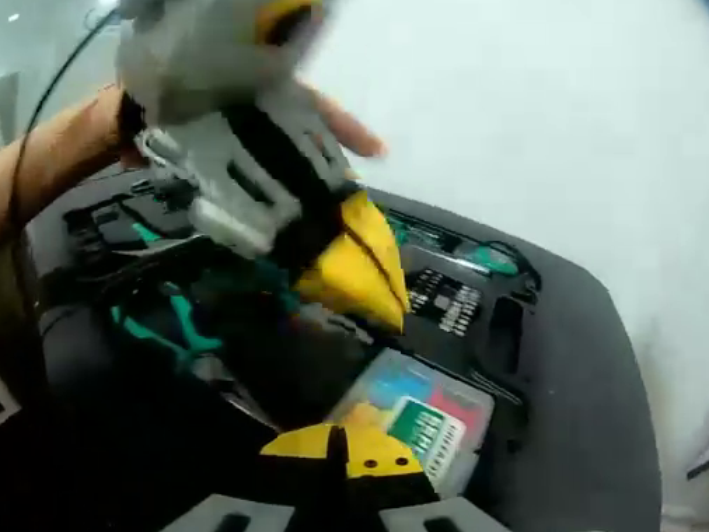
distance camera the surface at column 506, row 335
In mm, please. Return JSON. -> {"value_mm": 200}
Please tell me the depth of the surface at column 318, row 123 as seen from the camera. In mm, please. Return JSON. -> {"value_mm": 134}
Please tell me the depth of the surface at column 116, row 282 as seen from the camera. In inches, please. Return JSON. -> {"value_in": 6.9}
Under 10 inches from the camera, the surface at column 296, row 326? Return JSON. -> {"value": true}
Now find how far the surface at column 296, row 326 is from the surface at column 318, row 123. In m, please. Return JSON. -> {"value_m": 0.118}
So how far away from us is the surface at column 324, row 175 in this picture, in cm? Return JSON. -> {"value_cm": 12.3}
